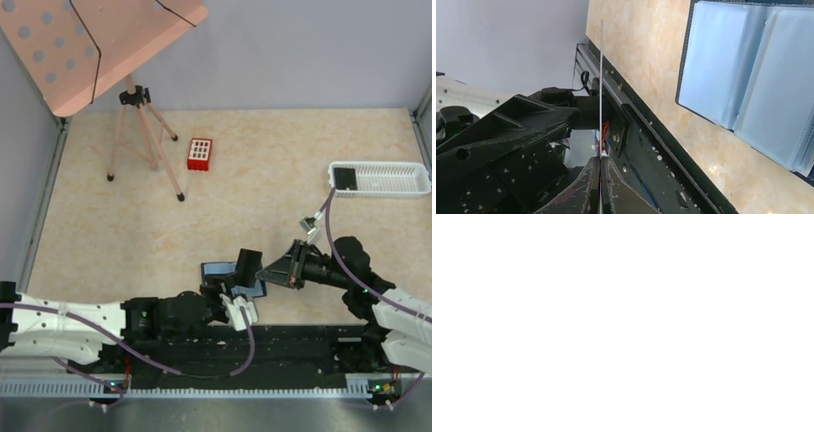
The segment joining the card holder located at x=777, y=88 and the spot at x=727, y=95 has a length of 48 millimetres.
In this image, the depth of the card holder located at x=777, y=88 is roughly 189 millimetres.
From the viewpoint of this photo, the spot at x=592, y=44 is 651 millimetres away.
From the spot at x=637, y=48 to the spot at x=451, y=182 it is 306 millimetres.
